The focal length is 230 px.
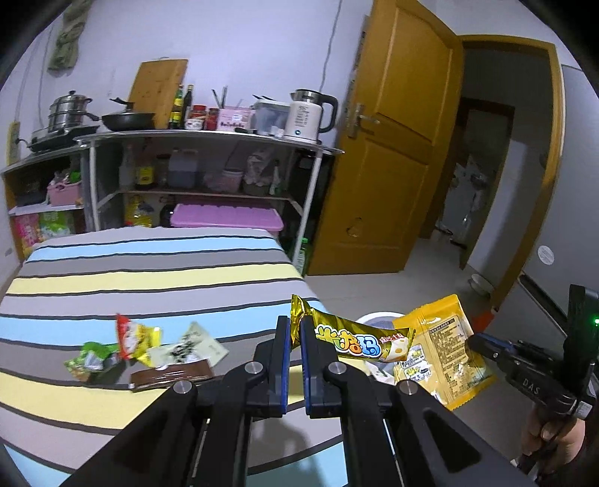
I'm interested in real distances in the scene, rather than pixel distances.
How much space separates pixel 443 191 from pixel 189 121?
9.598 feet

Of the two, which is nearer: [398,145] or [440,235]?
[398,145]

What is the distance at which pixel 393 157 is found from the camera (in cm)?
110.4

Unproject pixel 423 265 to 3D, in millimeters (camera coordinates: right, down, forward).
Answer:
(1187, 28, 1935)

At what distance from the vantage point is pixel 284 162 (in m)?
1.276

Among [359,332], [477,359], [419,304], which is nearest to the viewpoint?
[359,332]

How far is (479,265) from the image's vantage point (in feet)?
6.445

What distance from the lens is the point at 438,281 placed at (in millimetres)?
1731

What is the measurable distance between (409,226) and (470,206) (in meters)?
2.593

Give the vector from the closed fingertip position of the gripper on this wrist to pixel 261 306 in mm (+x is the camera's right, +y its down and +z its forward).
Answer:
(-51, 29, 190)

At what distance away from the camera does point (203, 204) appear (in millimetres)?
1120

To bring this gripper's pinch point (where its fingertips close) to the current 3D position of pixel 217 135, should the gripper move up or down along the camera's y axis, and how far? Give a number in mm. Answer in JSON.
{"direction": "up", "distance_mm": 534}

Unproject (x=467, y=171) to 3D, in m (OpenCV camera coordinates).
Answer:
(2.511, -1.340, 2.504)

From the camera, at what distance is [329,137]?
4.225 feet

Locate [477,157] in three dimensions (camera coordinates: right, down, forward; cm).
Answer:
(270.6, -156.9, 239.1)

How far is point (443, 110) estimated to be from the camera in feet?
3.319

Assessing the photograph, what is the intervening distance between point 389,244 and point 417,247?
1115 millimetres

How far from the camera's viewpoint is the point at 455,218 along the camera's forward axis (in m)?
2.865

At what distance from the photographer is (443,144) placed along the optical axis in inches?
45.41

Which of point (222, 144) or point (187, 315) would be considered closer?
point (187, 315)

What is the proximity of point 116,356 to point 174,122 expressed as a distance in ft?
4.047

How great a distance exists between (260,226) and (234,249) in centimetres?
60.5

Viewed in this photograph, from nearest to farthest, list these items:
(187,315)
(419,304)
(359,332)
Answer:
(359,332), (187,315), (419,304)

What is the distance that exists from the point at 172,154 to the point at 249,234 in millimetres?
864

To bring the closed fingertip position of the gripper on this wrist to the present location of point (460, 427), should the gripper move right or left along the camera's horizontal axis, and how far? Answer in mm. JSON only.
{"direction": "right", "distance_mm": 47}

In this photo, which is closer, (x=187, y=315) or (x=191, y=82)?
(x=187, y=315)

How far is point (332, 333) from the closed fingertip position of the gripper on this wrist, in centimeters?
2.5
